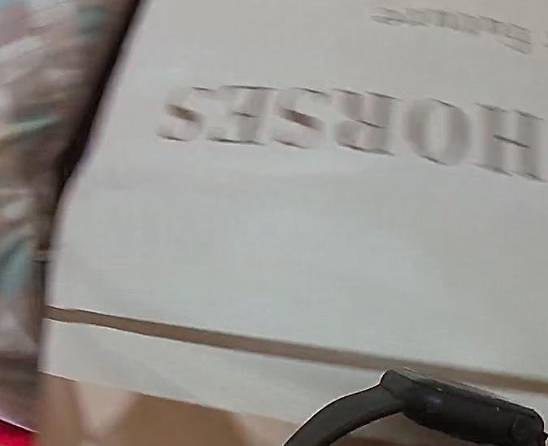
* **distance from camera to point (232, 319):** 6.4 in
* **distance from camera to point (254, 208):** 7.0 in
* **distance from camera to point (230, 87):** 8.2 in
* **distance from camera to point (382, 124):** 7.4 in
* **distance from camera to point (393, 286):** 6.2 in
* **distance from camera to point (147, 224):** 7.2 in
